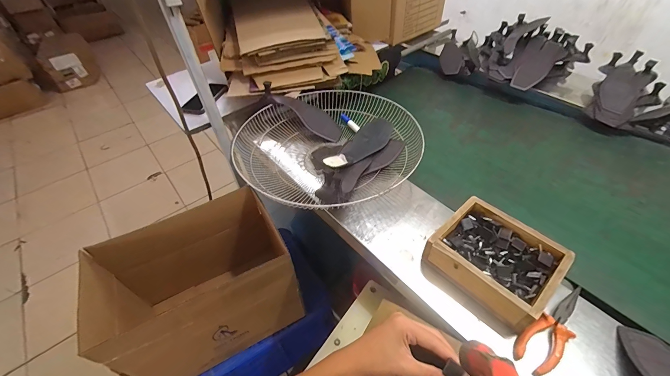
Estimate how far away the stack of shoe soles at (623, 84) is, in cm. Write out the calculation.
Endpoints: (592, 86), (664, 86)
Real size ~ 20.2 cm
Size in the image = 664 - 592 = 72 px
Focal length ~ 300 px
Distance = focal length * real size / size in the image = 300 * 20.2 / 72 = 84.2 cm
